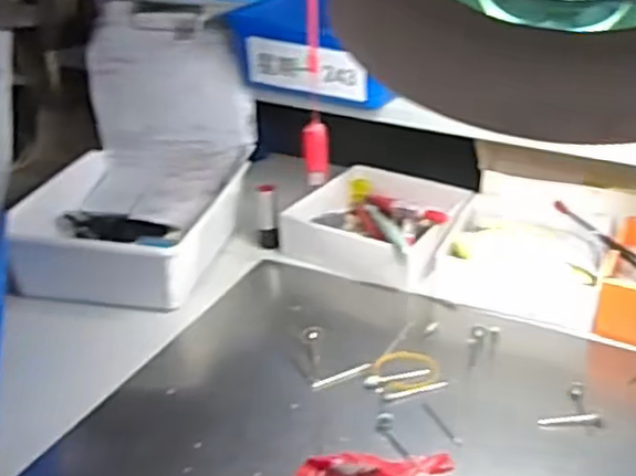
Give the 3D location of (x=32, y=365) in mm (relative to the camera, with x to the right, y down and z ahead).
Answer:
(-210, 94, 614)

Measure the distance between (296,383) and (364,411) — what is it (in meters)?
0.054

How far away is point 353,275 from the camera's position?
25.51 inches

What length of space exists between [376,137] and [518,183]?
148mm

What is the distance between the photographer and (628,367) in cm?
55.1

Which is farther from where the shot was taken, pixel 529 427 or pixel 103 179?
pixel 103 179

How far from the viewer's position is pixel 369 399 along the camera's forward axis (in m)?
0.511

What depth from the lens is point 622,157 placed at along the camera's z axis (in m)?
0.621

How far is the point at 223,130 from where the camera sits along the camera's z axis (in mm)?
717

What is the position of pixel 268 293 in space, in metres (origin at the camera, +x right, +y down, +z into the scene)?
(-0.043, 0.051, 0.733)

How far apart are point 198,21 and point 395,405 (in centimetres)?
39.5

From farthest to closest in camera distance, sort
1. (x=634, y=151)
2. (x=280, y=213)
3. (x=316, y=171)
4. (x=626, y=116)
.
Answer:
(x=280, y=213)
(x=634, y=151)
(x=316, y=171)
(x=626, y=116)

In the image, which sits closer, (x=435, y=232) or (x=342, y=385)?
(x=342, y=385)

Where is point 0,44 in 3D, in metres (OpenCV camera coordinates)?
(-0.226, -0.142, 0.578)

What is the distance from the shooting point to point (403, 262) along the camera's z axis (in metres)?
0.610

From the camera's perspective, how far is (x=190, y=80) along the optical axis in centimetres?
70.0

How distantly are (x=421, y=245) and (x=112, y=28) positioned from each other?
348mm

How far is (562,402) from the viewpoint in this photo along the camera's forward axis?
0.494m

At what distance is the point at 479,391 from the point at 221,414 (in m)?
0.171

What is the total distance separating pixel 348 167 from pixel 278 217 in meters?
0.103

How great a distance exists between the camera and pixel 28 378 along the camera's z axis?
603 millimetres

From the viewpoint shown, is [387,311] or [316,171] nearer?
[316,171]

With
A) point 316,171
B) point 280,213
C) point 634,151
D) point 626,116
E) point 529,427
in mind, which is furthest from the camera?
point 280,213
